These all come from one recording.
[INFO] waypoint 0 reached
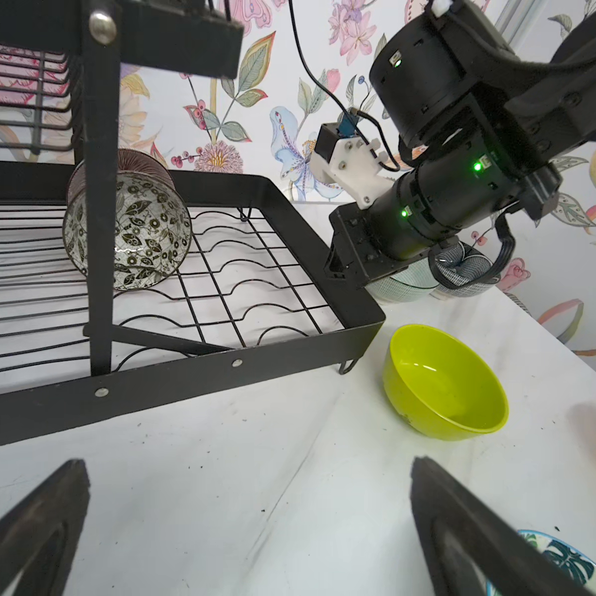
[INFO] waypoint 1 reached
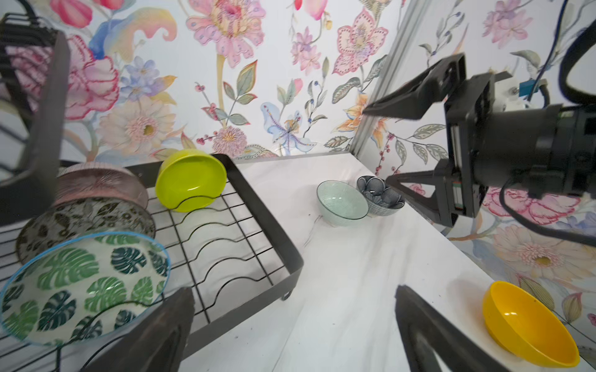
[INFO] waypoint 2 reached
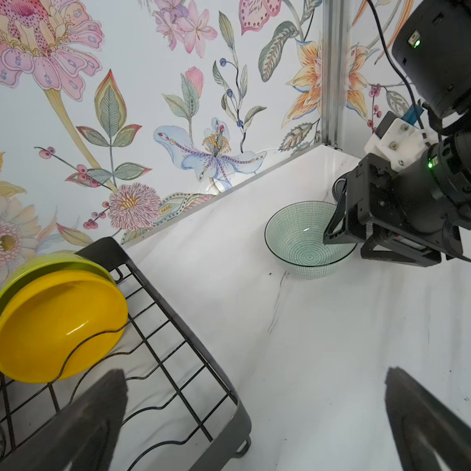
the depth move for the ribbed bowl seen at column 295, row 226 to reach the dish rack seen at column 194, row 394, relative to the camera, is closer
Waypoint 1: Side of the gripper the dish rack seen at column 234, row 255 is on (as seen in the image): left
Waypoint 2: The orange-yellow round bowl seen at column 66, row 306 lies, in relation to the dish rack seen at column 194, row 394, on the left side of it in the image.
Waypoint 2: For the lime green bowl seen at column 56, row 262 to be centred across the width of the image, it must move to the right.
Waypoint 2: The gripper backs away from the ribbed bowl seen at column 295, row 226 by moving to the left.
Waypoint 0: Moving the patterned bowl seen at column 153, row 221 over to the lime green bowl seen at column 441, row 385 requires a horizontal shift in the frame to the right.
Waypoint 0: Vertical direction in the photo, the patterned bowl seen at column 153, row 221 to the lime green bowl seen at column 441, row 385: down.
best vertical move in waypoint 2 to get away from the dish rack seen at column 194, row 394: up
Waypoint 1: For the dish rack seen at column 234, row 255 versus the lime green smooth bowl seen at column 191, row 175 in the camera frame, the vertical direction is down.
